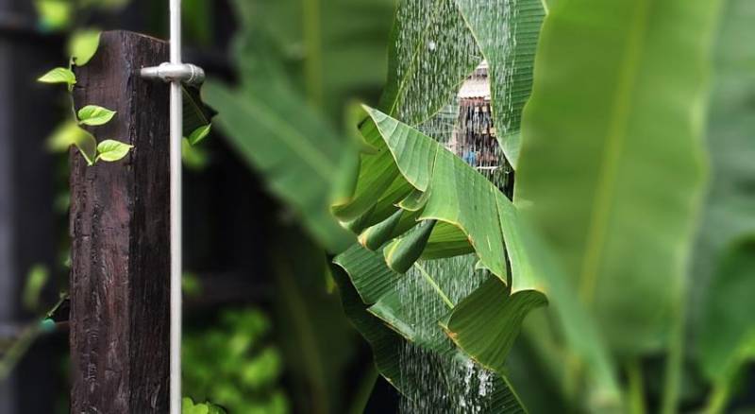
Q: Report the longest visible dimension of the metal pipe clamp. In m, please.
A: 0.12 m.
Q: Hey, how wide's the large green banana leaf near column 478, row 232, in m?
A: 0.36 m.
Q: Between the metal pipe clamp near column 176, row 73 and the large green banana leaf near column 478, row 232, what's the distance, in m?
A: 0.67 m.
